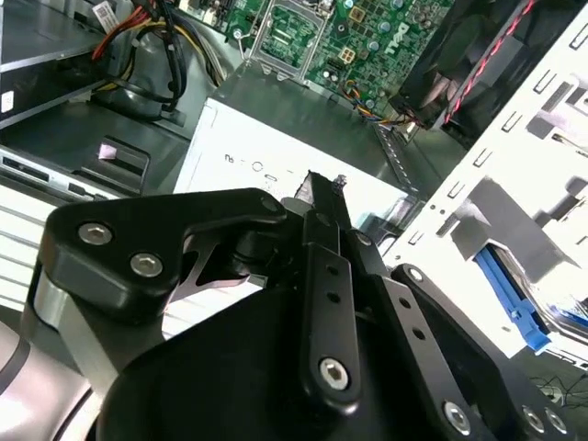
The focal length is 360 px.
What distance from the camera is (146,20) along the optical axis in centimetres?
27.6

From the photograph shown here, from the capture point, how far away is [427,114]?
22.2cm

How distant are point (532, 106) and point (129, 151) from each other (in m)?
0.222

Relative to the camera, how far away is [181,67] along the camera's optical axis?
32.2cm

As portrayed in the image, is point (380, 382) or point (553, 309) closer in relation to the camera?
point (380, 382)

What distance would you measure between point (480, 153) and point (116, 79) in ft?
1.003

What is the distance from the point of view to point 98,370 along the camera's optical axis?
68 millimetres

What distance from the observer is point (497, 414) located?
3.10 inches

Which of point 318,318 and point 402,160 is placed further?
point 402,160

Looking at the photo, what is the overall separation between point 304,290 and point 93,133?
0.965ft

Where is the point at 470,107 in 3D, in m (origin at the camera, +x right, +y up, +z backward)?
(0.098, 0.061, -0.198)

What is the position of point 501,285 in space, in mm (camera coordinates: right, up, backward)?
(198, -64, -343)

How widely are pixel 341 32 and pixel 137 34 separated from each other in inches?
6.65

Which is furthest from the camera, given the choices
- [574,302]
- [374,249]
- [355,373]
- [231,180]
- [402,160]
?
[574,302]

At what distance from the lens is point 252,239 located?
10.8cm

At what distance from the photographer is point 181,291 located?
3.70 inches

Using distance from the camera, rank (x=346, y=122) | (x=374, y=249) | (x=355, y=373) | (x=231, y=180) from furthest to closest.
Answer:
1. (x=346, y=122)
2. (x=231, y=180)
3. (x=374, y=249)
4. (x=355, y=373)

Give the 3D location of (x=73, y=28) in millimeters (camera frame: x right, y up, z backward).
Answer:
(-178, 154, -292)

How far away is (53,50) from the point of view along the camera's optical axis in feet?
0.804

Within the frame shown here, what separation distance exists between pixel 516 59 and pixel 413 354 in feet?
0.567

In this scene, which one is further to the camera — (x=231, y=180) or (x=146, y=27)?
(x=146, y=27)

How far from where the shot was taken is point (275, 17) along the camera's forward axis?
29.8cm

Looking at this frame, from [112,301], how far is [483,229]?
396 mm
